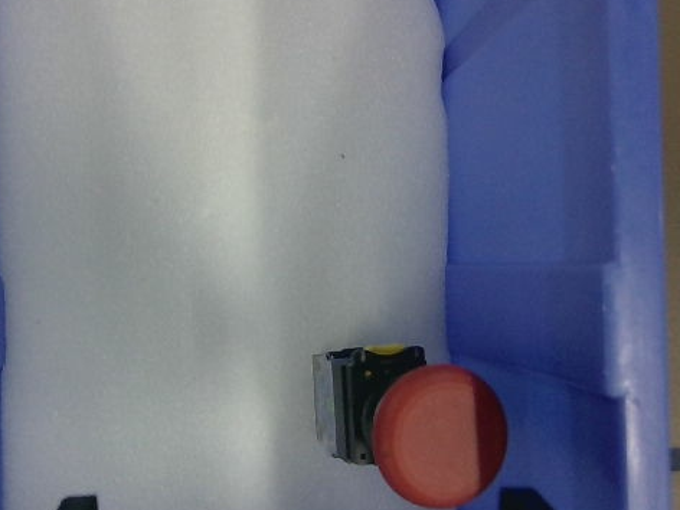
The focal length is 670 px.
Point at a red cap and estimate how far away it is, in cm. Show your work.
Pixel: (438, 424)
Edges: (439, 365), (439, 507)
Size in the image = 507 - 365 = 142 px
True size ≈ 3.9 cm
Distance = focal length × true size / size in the image = 670 × 3.9 / 142 = 18.4 cm
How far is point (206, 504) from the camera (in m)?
0.257
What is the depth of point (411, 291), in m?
0.263
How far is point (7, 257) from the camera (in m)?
0.261
